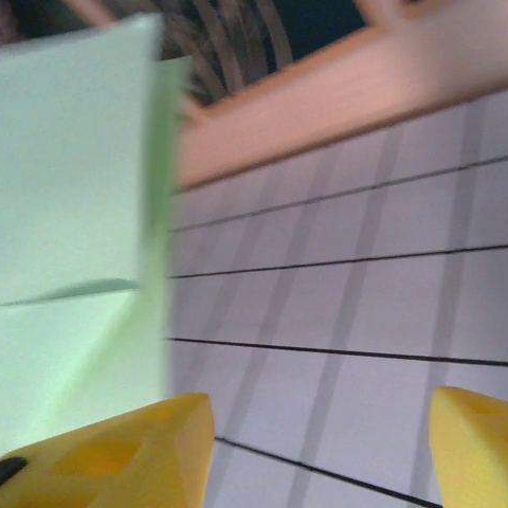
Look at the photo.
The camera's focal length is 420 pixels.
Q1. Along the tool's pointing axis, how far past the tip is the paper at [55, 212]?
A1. Still 5.8cm.

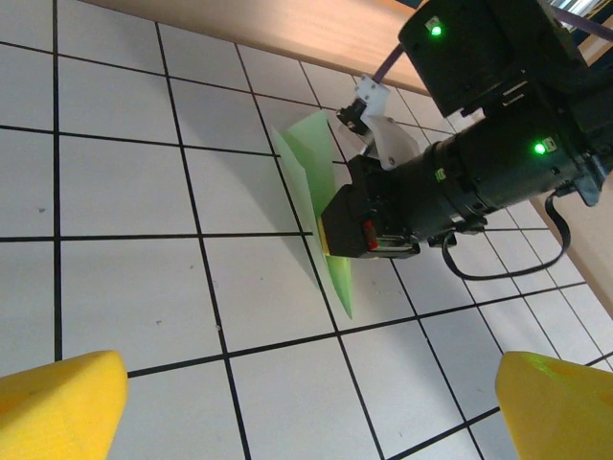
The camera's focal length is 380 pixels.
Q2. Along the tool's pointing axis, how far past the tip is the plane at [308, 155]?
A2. Still 30.1cm.

